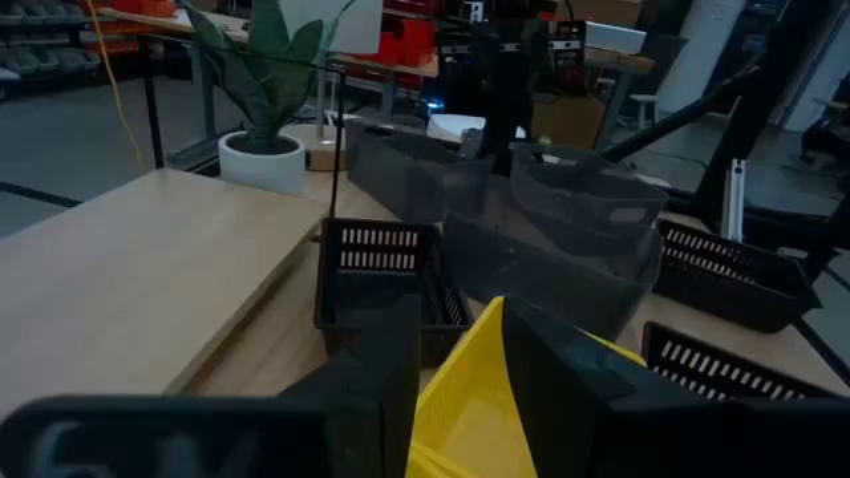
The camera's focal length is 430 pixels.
<question>Right or left: which way to slide the gripper toward the yellow basket at x=468, y=445?</question>
<answer>Right</answer>
<question>Sideways adjustment for the grey basket at x=509, y=258 in cm? A rough figure will do.</question>
<answer>6 cm to the right</answer>
<question>Seen from my wrist camera, is the yellow basket at x=468, y=445 above or below my line, and how far in cm? A rough figure will do.</question>
<answer>17 cm down</answer>
